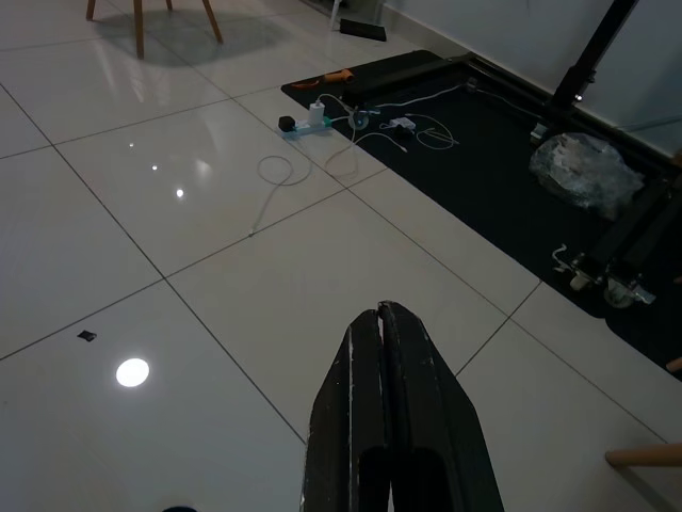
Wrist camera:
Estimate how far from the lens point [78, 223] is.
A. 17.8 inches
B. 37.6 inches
B.

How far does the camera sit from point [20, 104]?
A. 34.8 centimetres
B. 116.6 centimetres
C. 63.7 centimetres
B.

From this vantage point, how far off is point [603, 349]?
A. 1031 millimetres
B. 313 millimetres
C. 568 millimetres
A.

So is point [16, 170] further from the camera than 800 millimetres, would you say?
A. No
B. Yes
B.

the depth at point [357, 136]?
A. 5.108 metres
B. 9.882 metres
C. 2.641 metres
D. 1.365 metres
D.

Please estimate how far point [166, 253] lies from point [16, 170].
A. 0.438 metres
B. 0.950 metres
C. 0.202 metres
A.

